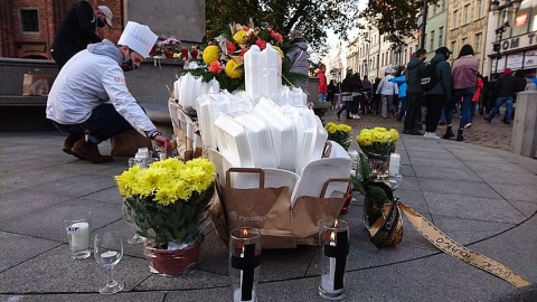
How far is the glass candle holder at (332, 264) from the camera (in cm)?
179.9
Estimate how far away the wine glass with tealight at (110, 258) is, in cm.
183.1
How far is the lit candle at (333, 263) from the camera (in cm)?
179.8
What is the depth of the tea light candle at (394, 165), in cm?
305.3
